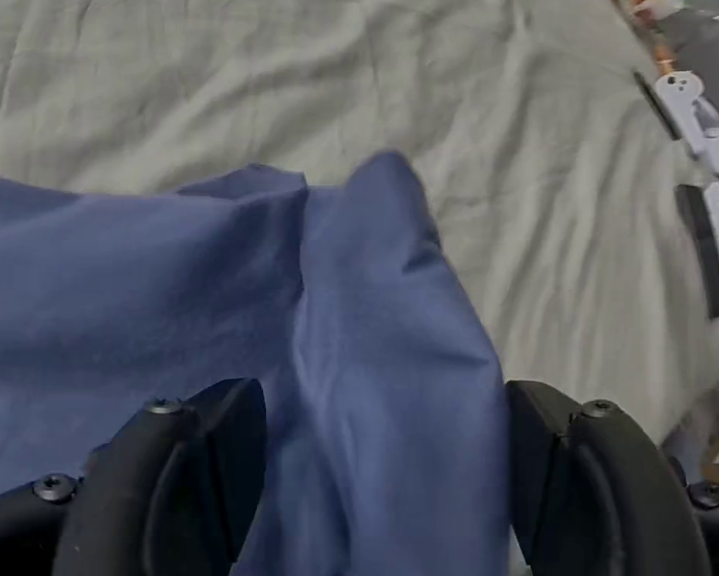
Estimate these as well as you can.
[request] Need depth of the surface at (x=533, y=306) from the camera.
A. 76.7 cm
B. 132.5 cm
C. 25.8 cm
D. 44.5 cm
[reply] C
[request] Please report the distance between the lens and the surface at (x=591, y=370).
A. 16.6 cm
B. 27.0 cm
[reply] B
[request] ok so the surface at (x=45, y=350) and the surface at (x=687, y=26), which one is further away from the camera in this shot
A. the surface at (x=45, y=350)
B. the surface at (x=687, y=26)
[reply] B
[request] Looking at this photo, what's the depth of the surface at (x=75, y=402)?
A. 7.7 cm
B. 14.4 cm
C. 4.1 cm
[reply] B
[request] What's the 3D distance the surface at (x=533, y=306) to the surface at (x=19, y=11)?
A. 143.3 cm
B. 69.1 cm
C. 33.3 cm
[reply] C
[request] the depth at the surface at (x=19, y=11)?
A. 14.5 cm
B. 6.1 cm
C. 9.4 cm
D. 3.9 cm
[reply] A
